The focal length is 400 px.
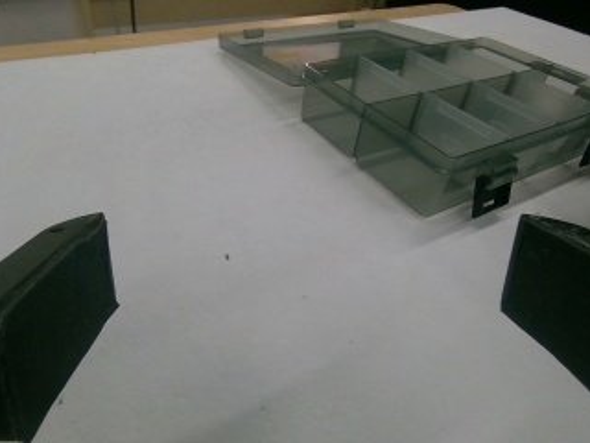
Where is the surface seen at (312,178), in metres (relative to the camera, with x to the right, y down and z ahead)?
(0.010, -0.027, 0.248)

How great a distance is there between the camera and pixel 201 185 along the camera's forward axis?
0.752ft

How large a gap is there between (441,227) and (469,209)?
0.092 ft

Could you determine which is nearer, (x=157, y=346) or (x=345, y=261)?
(x=157, y=346)

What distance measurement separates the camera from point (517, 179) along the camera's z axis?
268mm

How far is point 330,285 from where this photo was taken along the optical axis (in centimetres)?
18.7

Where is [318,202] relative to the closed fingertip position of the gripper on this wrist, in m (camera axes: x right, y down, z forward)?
(0.011, -0.013, 0.119)

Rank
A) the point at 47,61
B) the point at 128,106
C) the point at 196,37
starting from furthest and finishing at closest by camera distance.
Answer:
the point at 196,37
the point at 47,61
the point at 128,106

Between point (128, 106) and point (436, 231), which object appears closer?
point (436, 231)

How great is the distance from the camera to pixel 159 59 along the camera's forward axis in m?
0.352

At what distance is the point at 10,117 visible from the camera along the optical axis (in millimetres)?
259

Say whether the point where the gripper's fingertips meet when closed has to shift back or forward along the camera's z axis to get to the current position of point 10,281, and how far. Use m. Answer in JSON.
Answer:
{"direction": "back", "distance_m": 0.052}

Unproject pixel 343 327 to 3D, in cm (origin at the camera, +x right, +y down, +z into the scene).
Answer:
(2.0, 4.5, 17.1)

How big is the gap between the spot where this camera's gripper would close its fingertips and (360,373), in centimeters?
7.6

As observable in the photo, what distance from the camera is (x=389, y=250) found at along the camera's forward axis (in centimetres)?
20.9

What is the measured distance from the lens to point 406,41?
17.88 inches

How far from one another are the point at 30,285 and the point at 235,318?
11.3 cm

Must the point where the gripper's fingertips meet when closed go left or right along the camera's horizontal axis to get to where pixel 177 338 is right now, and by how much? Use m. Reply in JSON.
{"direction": "left", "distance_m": 0.048}

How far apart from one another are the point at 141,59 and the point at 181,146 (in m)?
0.147

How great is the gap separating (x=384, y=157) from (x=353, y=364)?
126mm

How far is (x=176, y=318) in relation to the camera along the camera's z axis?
0.539ft

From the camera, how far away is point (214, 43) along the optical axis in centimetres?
39.6

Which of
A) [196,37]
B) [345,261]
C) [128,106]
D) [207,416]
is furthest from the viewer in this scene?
[196,37]

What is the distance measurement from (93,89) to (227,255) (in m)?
0.202

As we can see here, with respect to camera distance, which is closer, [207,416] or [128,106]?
[207,416]

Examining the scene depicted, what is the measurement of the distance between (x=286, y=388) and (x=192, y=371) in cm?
3.6

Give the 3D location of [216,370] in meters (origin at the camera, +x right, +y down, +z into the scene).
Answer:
(-0.030, 0.056, 0.150)
